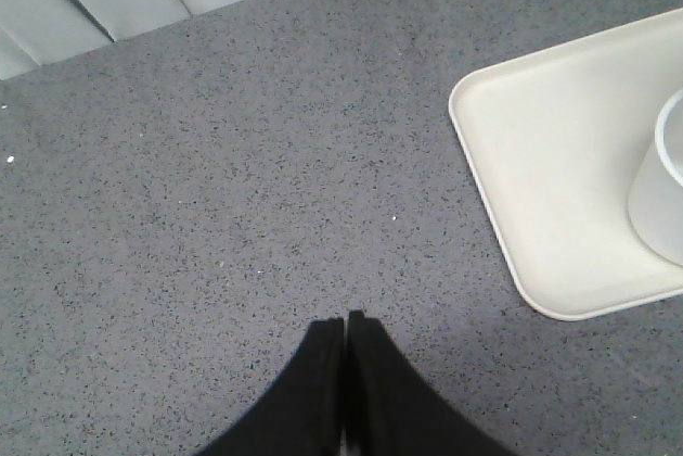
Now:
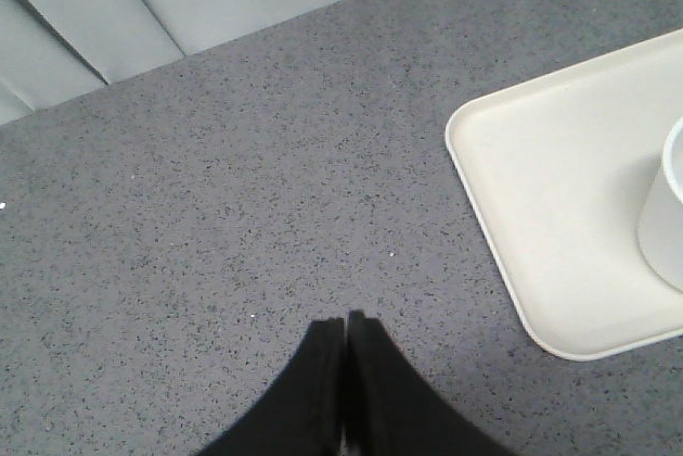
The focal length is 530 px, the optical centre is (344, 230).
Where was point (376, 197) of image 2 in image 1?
[380, 162]
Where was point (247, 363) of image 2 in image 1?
[254, 315]
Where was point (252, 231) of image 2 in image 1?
[258, 192]
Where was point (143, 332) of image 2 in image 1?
[154, 284]
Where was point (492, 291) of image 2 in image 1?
[488, 255]
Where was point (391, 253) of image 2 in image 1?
[394, 217]
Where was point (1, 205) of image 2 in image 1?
[9, 159]
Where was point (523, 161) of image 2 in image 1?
[523, 132]
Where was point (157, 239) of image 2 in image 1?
[166, 196]
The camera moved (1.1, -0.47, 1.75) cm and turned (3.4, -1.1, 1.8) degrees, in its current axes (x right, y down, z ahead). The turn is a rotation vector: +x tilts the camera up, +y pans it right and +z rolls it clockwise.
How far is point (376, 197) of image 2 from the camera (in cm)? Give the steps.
In image 1: (380, 162)
Lens distortion: small
Corrected for the turn = (380, 162) rotated by (-3.4, 1.1, -1.8) degrees = (388, 192)
Parallax in x = 388 - 376 = 12 px
Pixels from centre = 388 - 344 = 44 px
Depth = (focal length · move right - pixels from centre · move ahead) / parallax = (530 · 1.1 - 44 · 1.75) / 12 = (583 - 77) / 12 = 506 / 12 = 42.2 cm
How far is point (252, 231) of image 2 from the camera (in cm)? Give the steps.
In image 1: (258, 192)
Lens distortion: small
Corrected for the turn = (258, 192) rotated by (-3.4, 1.1, -1.8) degrees = (268, 226)
Parallax in x = 268 - 252 = 16 px
Pixels from centre = 268 - 344 = -76 px
Depth = (focal length · move right - pixels from centre · move ahead) / parallax = (530 · 1.1 - (-76) · 1.75) / 16 = (583 - (-133)) / 16 = 716 / 16 = 44.8 cm
